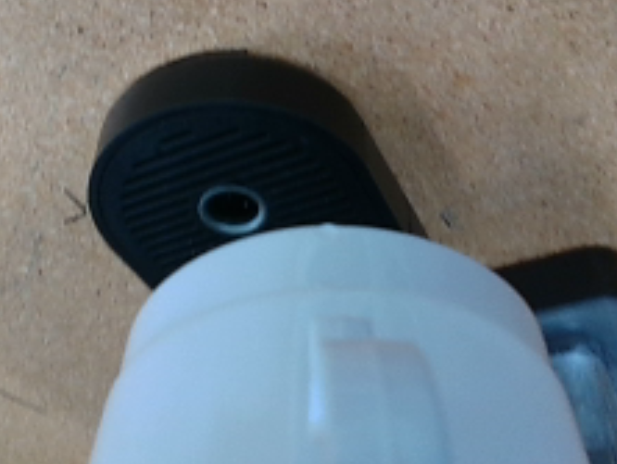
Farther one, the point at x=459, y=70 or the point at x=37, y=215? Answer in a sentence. Of the point at x=459, y=70 and the point at x=37, y=215, the camera is farther from the point at x=37, y=215.
